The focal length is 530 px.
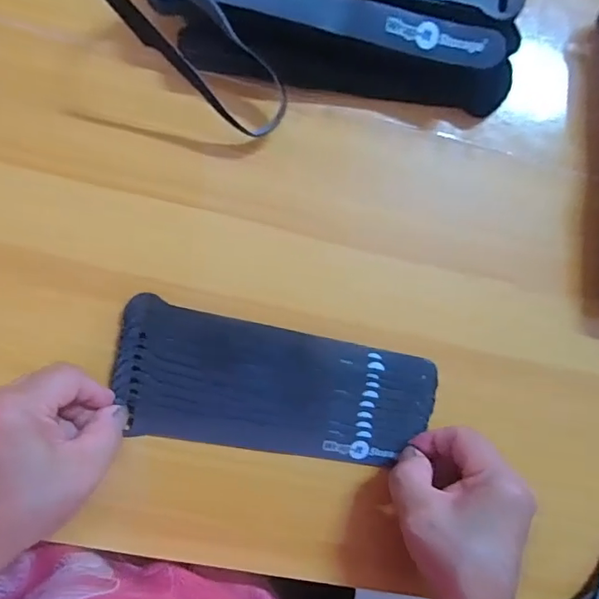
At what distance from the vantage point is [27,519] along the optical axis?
0.236 metres

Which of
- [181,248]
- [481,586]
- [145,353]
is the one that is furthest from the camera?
[181,248]

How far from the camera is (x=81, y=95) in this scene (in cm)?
33.0

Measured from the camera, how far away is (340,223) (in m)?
0.363

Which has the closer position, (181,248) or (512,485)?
(512,485)

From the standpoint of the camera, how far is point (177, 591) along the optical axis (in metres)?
0.288

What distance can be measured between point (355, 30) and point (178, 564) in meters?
0.340

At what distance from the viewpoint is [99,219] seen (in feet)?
1.092

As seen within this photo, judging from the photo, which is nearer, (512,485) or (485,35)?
(512,485)

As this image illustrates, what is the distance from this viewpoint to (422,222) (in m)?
0.372

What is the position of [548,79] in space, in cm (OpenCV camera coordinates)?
(20.6, -17.7, 49.5)

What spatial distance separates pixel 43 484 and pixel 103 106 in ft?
0.736

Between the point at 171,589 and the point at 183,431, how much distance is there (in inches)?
3.76

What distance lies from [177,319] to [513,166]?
0.239 metres

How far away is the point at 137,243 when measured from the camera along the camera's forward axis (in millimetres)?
339

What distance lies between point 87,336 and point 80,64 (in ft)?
0.526

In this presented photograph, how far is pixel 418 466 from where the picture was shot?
30.5cm

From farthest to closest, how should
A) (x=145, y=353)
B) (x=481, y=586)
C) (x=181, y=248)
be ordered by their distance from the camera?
(x=181, y=248)
(x=145, y=353)
(x=481, y=586)

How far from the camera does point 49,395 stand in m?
0.252

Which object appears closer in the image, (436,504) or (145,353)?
(436,504)

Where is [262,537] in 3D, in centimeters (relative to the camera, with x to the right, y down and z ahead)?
(-2.7, 16.8, 34.8)

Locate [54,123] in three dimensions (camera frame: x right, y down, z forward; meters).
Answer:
(-0.147, -0.101, 0.325)

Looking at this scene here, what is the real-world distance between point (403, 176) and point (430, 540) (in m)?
0.225
